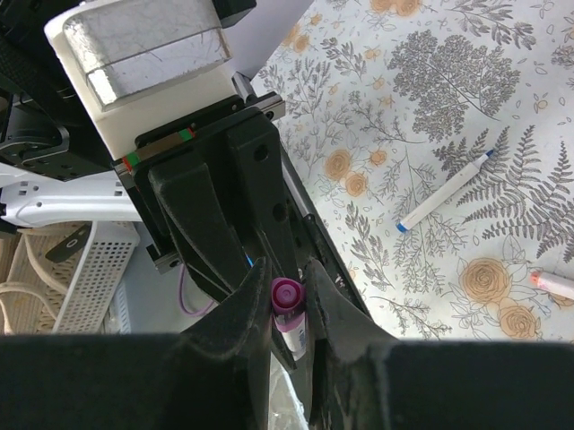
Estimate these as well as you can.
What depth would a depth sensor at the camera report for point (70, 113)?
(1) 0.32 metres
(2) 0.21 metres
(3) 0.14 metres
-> (2)
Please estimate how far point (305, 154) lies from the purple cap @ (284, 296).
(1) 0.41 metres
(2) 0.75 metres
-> (1)
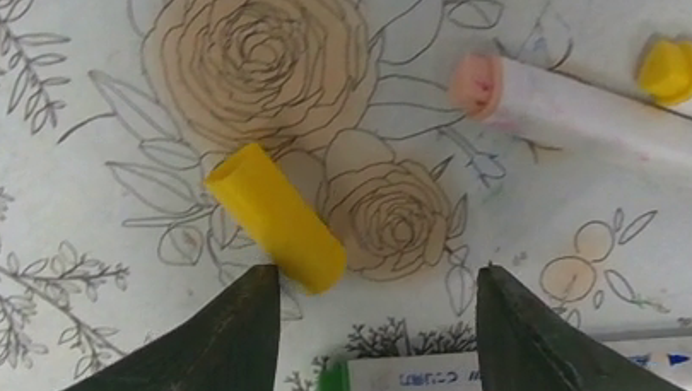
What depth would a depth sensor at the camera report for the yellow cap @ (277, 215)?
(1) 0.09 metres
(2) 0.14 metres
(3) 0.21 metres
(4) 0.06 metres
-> (2)
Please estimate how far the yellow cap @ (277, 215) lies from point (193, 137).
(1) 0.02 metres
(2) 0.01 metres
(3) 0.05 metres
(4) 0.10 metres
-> (1)
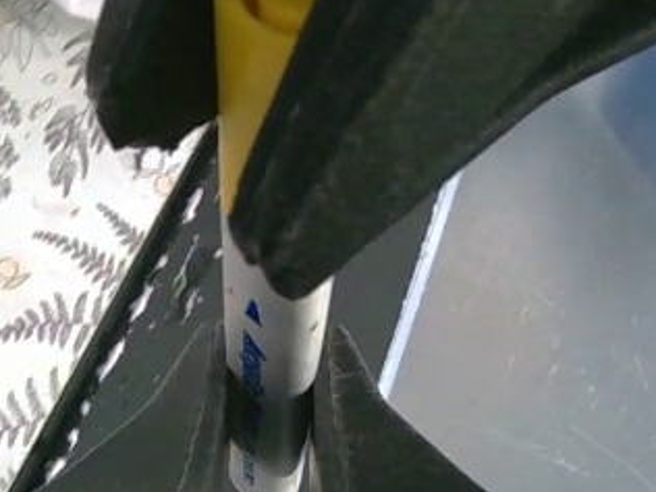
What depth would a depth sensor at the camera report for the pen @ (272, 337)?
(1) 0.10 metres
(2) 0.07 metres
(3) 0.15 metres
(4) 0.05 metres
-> (1)
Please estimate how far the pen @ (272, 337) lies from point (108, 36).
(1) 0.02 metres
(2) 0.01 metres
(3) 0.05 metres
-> (3)
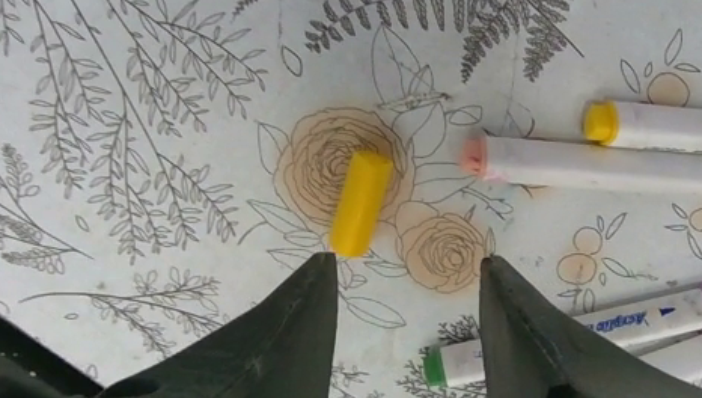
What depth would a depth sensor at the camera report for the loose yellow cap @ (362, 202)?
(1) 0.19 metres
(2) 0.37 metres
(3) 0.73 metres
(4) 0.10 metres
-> (1)
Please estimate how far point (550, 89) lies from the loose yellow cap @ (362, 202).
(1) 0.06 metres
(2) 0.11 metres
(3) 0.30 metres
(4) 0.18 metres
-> (1)
